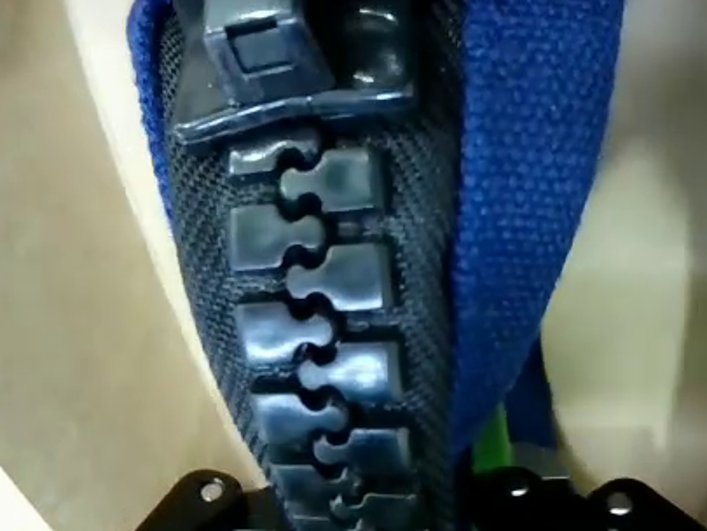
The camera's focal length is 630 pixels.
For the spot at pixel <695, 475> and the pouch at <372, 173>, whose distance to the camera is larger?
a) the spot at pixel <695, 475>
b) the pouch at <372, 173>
a
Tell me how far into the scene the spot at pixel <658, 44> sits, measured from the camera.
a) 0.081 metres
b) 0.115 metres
b
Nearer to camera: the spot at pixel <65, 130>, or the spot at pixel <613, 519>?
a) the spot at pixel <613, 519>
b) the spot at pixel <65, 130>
a
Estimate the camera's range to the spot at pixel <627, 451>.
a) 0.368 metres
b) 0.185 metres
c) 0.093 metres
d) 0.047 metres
b
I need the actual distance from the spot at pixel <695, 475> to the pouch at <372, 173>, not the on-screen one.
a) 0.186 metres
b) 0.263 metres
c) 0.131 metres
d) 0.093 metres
a
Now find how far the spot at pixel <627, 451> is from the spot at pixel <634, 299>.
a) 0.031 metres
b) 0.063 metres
b
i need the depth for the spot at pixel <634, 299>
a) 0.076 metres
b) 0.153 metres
b
